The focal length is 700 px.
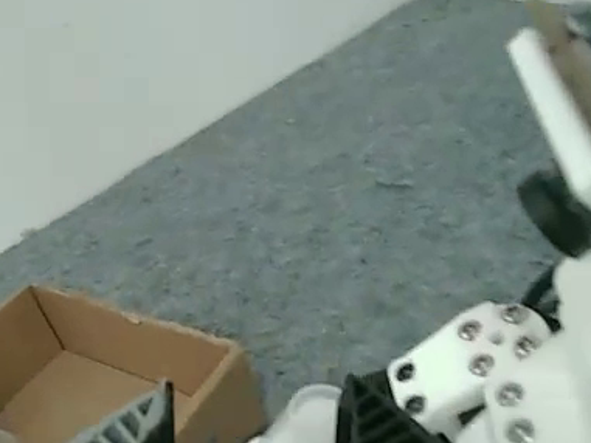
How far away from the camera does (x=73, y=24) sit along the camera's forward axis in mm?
513

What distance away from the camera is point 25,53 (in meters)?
0.495

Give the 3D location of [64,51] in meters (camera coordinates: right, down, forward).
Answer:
(-0.169, -0.124, 0.514)

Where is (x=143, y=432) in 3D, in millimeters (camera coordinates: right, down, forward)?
(-24, 34, 108)

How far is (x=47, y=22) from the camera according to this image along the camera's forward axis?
1.636ft

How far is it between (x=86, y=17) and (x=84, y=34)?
12mm

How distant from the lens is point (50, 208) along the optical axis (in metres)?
0.553

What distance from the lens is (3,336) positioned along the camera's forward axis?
1.216ft

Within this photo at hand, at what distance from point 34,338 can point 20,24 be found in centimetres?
23.1

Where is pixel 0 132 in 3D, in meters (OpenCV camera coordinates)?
(-0.213, -0.065, 0.502)

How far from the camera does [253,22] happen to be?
62.8 cm

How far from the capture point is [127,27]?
1.784 ft

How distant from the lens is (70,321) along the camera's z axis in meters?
0.376

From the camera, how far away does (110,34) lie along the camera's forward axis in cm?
53.6
